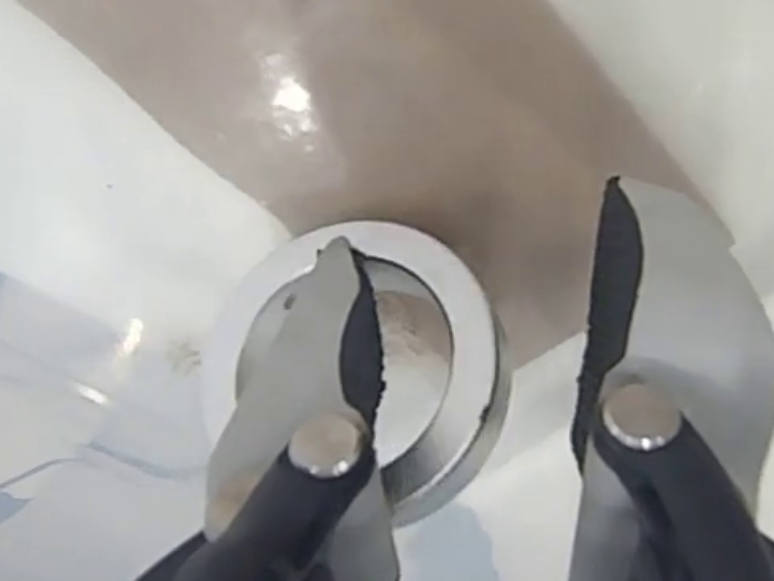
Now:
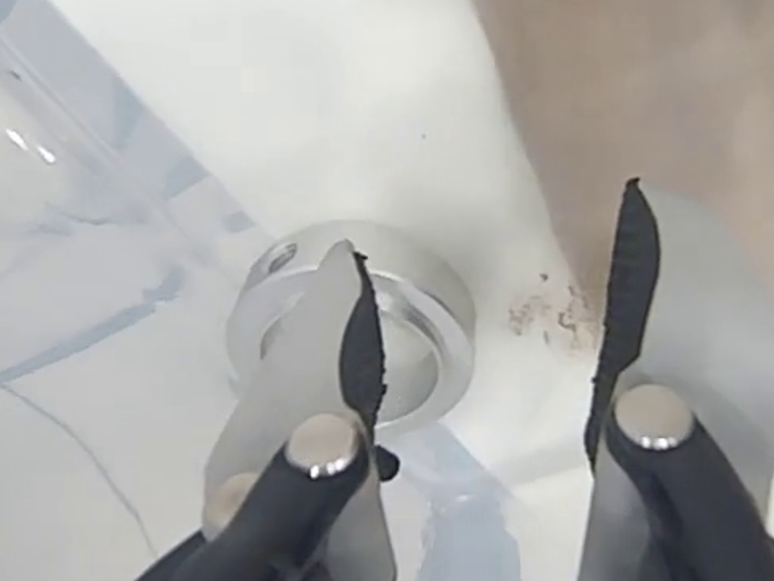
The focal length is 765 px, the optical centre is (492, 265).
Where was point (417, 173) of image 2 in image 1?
[138, 225]
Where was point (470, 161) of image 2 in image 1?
[176, 199]
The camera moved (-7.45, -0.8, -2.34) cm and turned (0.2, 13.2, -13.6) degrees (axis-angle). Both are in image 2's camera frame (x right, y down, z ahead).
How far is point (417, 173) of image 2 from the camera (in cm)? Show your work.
In image 1: (138, 225)
Lens distortion: small
Corrected for the turn = (138, 225) rotated by (-0.2, -13.2, 13.6) degrees = (-81, 105)
Parallax in x = -81 - 417 = -498 px
Pixels from centre = -81 - 492 = -573 px
Depth = (focal length × move right - pixels from centre × move ahead) / parallax = (765 × (-7.45) - (-573) × (-2.34)) / (-498) = (-5699.25 - 1340.82) / (-498) = -7040.07 / (-498) = 14.1 cm
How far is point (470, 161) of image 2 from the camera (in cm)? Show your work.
In image 1: (176, 199)
Lens distortion: small
Corrected for the turn = (176, 199) rotated by (-0.2, -13.2, 13.6) degrees = (-25, 88)
Parallax in x = -25 - 470 = -495 px
Pixels from centre = -25 - 492 = -517 px
Depth = (focal length × move right - pixels from centre × move ahead) / parallax = (765 × (-7.45) - (-517) × (-2.34)) / (-495) = (-5699.25 - 1209.78) / (-495) = -6909.03 / (-495) = 14.0 cm
